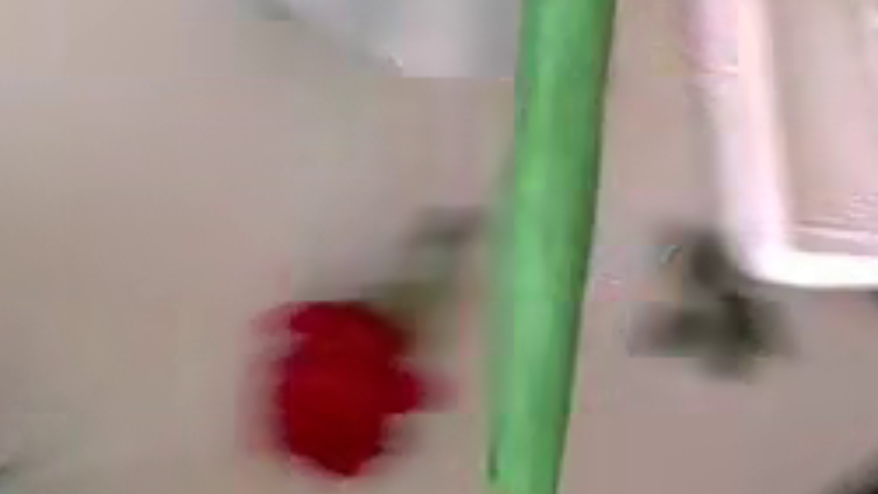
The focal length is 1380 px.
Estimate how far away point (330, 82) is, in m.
0.674
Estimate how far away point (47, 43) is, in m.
0.567
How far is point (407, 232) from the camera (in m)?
0.704
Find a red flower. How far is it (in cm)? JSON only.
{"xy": [334, 383], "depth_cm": 61.0}
